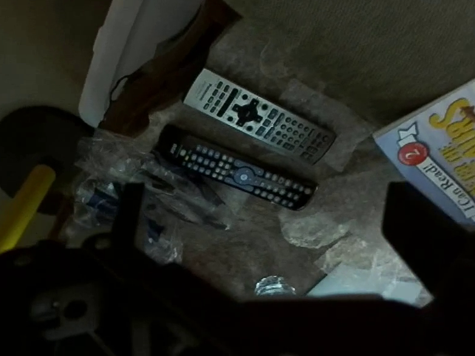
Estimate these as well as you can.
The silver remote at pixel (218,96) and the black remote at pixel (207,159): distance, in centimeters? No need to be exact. roughly 8 cm
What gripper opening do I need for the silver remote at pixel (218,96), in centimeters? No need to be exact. roughly 5 cm
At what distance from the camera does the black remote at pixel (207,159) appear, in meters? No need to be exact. roughly 0.55 m
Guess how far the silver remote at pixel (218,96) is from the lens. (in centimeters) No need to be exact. roughly 51 cm
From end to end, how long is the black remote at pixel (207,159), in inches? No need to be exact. roughly 8 in
